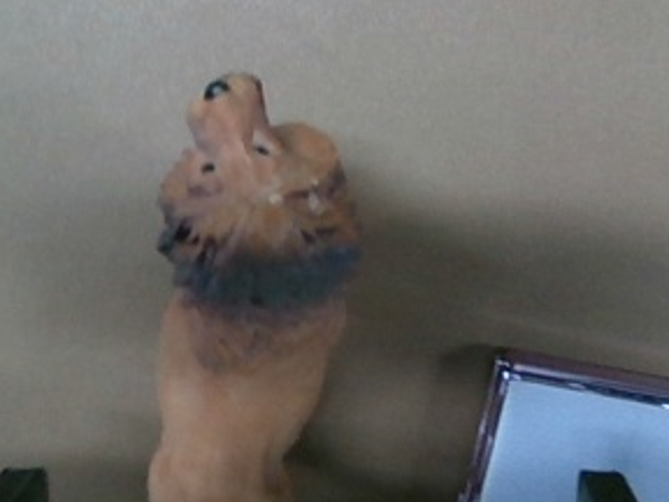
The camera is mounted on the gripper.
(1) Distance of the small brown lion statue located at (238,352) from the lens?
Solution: approx. 150 mm
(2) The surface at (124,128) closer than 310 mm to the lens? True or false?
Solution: true
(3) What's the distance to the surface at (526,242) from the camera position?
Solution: approx. 206 mm
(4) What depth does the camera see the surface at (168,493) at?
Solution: approx. 165 mm
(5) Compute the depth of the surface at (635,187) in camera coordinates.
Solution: approx. 204 mm
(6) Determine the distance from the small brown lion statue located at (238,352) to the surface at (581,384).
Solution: approx. 86 mm
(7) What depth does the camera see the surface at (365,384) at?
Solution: approx. 211 mm
